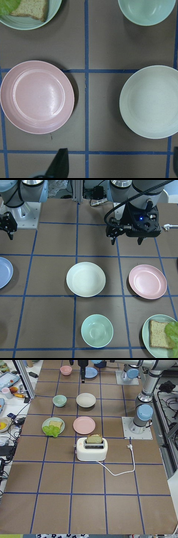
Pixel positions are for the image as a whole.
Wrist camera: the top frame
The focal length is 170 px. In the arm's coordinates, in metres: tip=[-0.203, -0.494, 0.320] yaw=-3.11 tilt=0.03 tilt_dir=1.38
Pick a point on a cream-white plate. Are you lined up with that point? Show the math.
Cream-white plate: at (156, 102)
Spot straight below the gripper: (111, 94)
Error right in the picture ≈ 0.127 m
Error up in the picture ≈ -0.022 m
Picture right, in the arm's axes = (cos(yaw), sin(yaw)) = (cos(-3.11), sin(-3.11)) = (-1.000, -0.032)
Picture up, in the arm's axes = (-sin(yaw), cos(yaw)) = (0.032, -1.000)
Move = error right · picture right + error up · picture up = 0.127 · (-1.000, -0.032) + (-0.022) · (0.032, -1.000) = (-0.128, 0.018) m
Goal = tip + move = (-0.203, -0.494) + (-0.128, 0.018) = (-0.331, -0.476) m
Distance to move = √((-0.128)² + 0.018²) = 0.129 m
Lined up (within 0.02 m)? 0.129 ≥ 0.02, so no
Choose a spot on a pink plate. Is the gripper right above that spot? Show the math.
Pink plate: at (37, 96)
Spot straight below the gripper: (111, 94)
Error right in the picture ≈ -0.211 m
Error up in the picture ≈ -0.003 m
Picture right, in the arm's axes = (cos(yaw), sin(yaw)) = (cos(-3.11), sin(-3.11)) = (-1.000, -0.032)
Picture up, in the arm's axes = (-sin(yaw), cos(yaw)) = (0.032, -1.000)
Move = error right · picture right + error up · picture up = -0.211 · (-1.000, -0.032) + (-0.003) · (0.032, -1.000) = (0.211, 0.010) m
Goal = tip + move = (-0.203, -0.494) + (0.211, 0.010) = (0.008, -0.484) m
Distance to move = √(0.211² + 0.010²) = 0.211 m
Lined up (within 0.02 m)? 0.211 ≥ 0.02, so no
